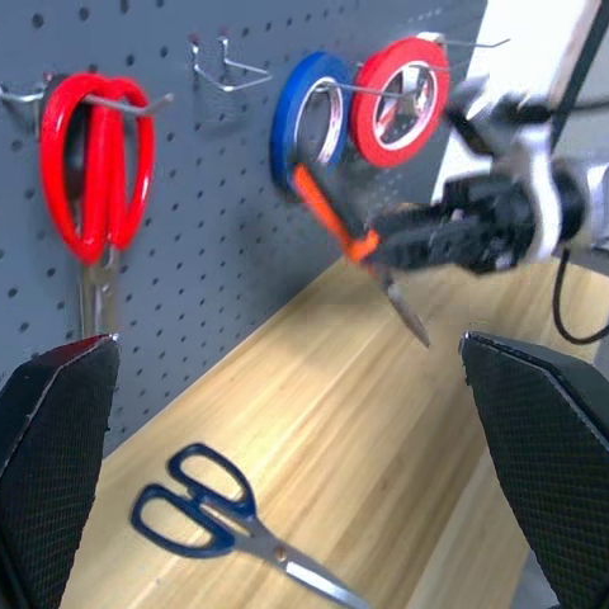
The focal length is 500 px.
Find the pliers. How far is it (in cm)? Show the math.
Location: (360, 241)
Opposite edges: (351, 261), (381, 236)
Size in pixels = sqrt((381 - 351)^2 + (261 - 236)^2) = 39 px
Real size ≈ 2.5 cm
Distance = focal length * real size / size in pixels = 500 * 2.5 / 39 = 32.1 cm
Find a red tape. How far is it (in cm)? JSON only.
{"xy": [368, 123], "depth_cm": 45.5}
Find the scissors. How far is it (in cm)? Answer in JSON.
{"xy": [204, 501], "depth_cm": 35.9}
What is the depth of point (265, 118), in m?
0.385
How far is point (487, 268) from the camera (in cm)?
32.7
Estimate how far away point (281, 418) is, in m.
0.419
